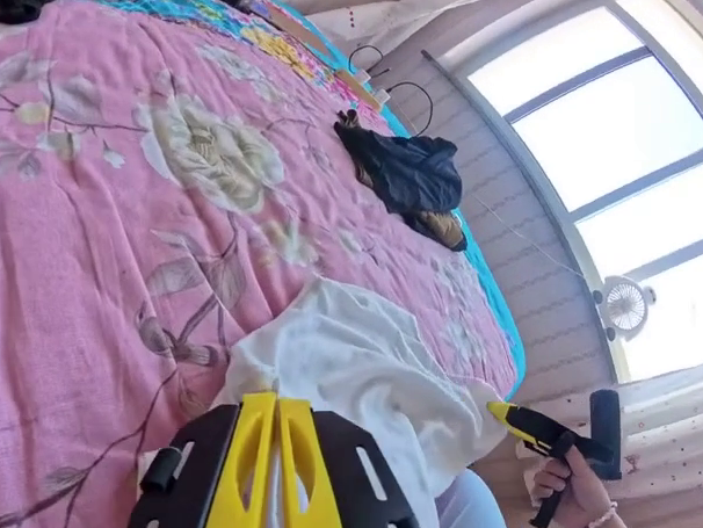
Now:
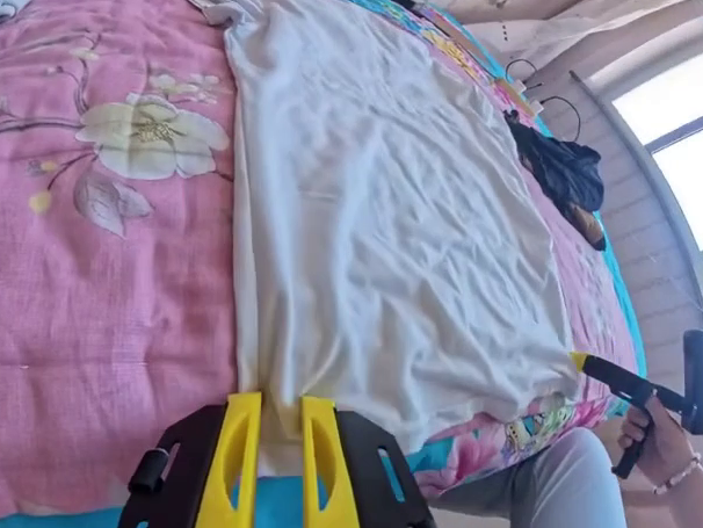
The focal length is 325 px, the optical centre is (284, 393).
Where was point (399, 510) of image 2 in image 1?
on the gripper
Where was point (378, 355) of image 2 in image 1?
out of view
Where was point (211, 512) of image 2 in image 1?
moved
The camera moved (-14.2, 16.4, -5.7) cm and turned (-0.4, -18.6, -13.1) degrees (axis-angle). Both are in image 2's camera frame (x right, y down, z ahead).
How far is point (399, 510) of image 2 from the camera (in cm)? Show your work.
In image 1: it moves with the camera, so can't triangulate
Estimated depth: about 7.8 cm
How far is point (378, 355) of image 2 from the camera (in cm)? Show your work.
In image 1: out of view, so can't triangulate
Estimated depth: about 22.5 cm
